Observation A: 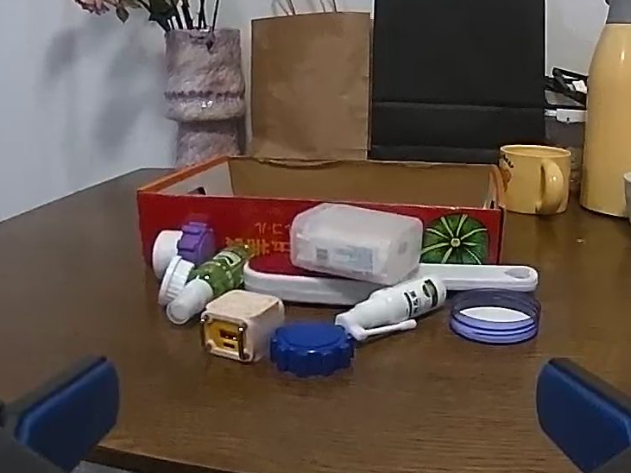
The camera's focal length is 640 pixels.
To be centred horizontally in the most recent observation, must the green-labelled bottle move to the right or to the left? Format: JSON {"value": "right"}
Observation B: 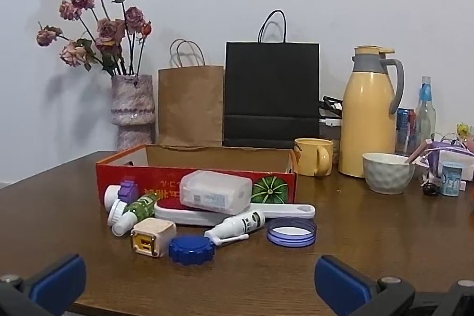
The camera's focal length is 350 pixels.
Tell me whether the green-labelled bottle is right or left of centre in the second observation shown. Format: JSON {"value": "left"}
